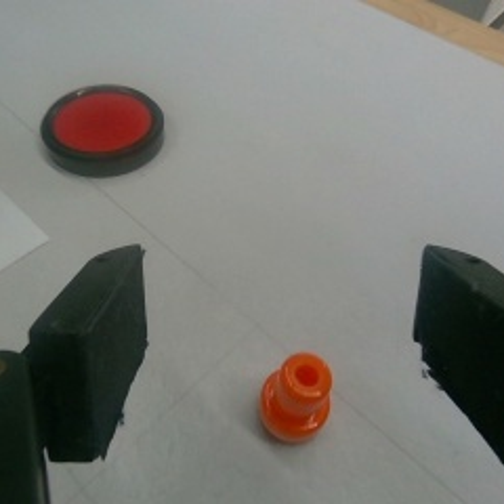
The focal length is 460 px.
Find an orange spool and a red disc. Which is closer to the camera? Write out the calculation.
Orange spool: at (295, 393), depth ≈ 14.8 cm
Red disc: at (103, 120), depth ≈ 25.9 cm
Comparison: 14.8 < 25.9
Answer: orange spool
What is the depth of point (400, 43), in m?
0.354
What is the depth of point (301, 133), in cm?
28.0
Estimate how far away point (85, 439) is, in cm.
7.2
